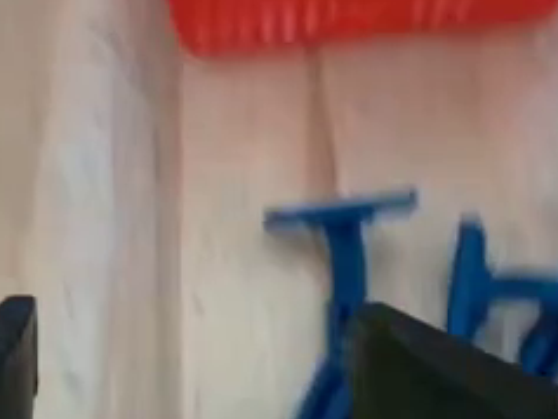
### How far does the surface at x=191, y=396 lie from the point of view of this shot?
197 millimetres.

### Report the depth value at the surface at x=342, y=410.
196 millimetres.

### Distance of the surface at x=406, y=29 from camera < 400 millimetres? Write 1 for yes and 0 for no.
1

